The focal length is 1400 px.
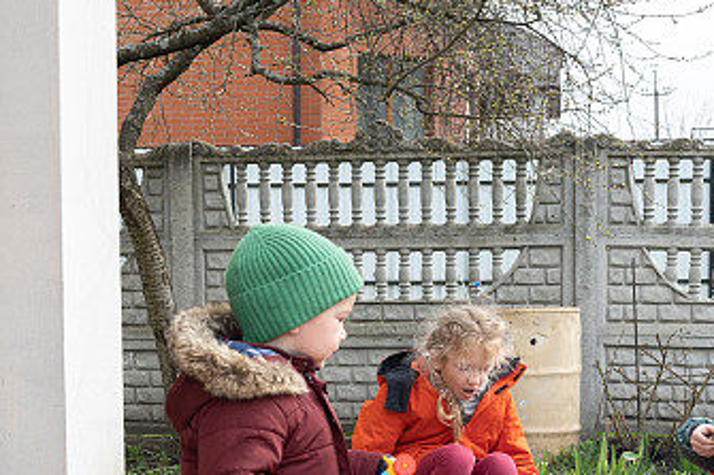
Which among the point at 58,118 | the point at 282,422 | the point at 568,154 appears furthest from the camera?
the point at 568,154

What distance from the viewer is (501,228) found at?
9206 mm

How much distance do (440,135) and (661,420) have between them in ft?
8.19

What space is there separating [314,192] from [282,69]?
106 cm

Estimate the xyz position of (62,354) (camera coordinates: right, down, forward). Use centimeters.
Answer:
(-116, 46, 552)

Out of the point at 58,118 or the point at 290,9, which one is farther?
the point at 290,9

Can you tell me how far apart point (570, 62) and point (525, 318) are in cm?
155

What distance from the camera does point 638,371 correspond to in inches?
348

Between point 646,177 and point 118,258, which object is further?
point 646,177

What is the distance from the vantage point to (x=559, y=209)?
9.16 metres

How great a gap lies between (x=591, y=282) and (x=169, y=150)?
9.71 feet

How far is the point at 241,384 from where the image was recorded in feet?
9.28

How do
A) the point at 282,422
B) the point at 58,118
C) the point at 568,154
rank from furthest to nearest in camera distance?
the point at 568,154
the point at 58,118
the point at 282,422

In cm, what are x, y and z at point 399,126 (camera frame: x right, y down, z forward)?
(42, -108, 1385)

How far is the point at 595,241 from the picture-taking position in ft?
29.8

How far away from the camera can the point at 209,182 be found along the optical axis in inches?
376

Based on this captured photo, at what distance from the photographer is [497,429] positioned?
515cm

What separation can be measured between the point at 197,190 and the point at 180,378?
21.6 ft

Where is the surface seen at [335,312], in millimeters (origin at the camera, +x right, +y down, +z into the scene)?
(-46, 161, 3004)

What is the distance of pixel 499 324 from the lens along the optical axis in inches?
191

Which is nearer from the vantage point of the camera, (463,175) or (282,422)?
(282,422)

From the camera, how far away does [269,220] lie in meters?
9.52

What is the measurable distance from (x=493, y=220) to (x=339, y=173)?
42.2 inches
